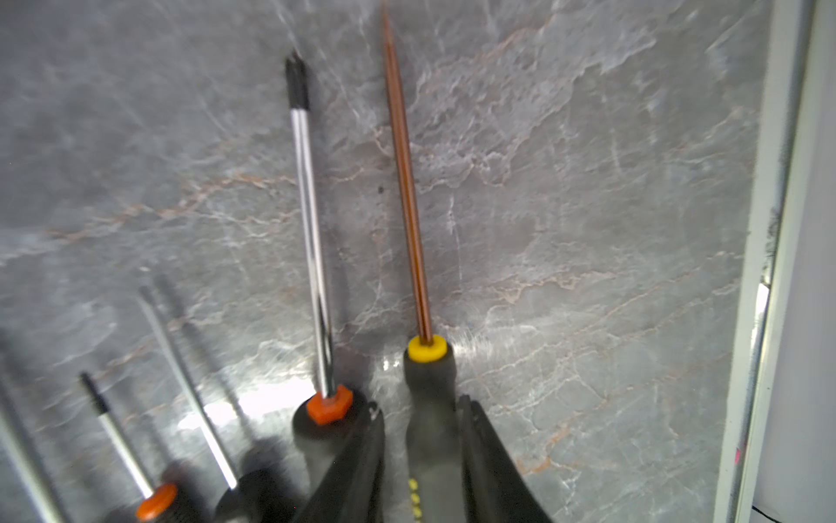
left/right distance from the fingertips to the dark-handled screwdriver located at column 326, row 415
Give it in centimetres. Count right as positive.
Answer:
-3.1
